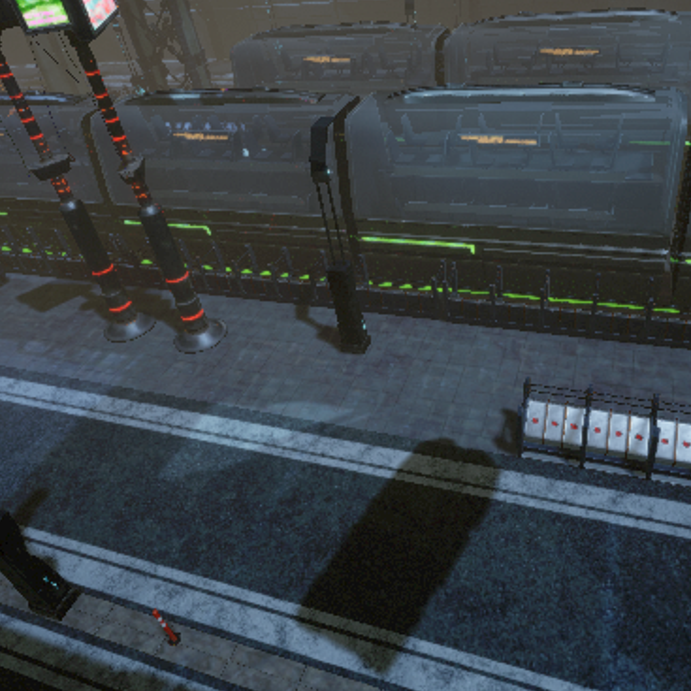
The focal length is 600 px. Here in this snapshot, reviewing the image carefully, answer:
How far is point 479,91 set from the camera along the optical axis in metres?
13.9

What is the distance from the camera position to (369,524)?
11.5 m

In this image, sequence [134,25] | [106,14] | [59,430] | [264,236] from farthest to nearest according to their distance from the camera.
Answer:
[134,25]
[264,236]
[59,430]
[106,14]

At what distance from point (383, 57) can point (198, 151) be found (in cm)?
848

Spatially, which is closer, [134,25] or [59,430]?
[59,430]

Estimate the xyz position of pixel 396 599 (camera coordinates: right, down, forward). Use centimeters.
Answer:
(90, 422, 1031)

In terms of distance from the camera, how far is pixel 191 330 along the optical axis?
54.3ft

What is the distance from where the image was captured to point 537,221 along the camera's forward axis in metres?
16.1

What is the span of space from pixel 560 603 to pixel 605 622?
712mm

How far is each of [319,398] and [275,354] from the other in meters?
2.16

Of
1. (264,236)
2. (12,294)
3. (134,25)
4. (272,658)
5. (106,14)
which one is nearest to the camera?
(272,658)

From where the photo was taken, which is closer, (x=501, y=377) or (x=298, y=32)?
(x=501, y=377)

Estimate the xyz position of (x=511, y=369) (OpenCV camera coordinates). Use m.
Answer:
(3.91, 0.54, 13.83)

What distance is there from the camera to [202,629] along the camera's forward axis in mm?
10654

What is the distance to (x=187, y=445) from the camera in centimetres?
1395

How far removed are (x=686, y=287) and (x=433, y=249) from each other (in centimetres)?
638

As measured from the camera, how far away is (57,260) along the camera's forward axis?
20391 millimetres

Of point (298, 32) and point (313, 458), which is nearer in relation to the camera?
point (313, 458)

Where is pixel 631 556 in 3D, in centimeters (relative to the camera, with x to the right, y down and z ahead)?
(487, 355, 1000)

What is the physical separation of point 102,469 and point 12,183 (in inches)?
493

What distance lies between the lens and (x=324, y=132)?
1211 centimetres

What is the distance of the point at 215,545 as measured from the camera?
466 inches

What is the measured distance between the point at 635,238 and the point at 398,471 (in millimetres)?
7810
